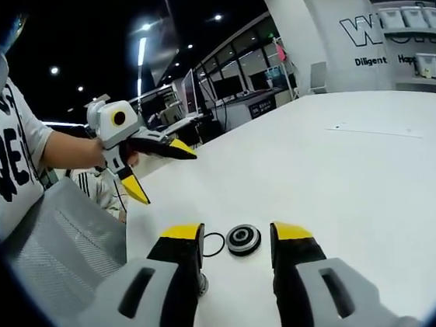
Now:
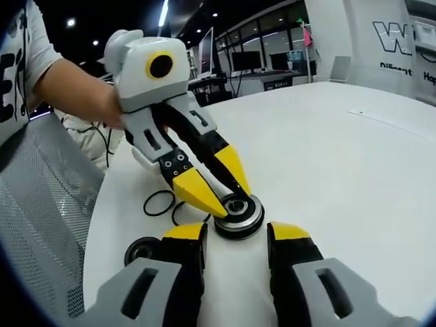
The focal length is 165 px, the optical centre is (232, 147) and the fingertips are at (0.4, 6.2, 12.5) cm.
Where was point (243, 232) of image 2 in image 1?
[247, 251]
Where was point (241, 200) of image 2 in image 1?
[243, 229]
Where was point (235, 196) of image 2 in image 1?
[238, 228]
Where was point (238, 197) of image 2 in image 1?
[241, 228]
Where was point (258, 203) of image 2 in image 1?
[255, 230]
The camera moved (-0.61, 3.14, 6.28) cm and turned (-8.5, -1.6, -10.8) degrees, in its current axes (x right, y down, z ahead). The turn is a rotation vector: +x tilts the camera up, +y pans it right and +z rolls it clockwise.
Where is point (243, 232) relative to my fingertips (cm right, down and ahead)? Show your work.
Same point in image 1: (247, 251)
Lens distortion: too large to triangulate
Depth by eye ≈ 11.9 cm
Right of the camera ≈ 0.9 cm
Down from the camera ≈ 6.8 cm
Offset = (right, down, depth) - fingertips = (0.9, 6.8, 11.9) - (0.4, 6.2, 12.5) = (0.5, 0.6, -0.6) cm
Between the fingers? yes
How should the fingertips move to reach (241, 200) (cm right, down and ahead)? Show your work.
Same point in image 1: (243, 229)
Lens distortion: small
Without the rotation = (243, 229) rotated by (8.5, 1.6, 10.8) degrees = (234, 202)
Shift in x = 234 - 241 = -7 px, too small to triangulate
Depth by eye ≈ 13.7 cm
Right of the camera ≈ 0.8 cm
Down from the camera ≈ 4.6 cm
Offset = (right, down, depth) - fingertips = (0.8, 4.6, 13.7) - (0.4, 6.2, 12.5) = (0.4, -1.6, 1.2) cm
Between the fingers? maybe
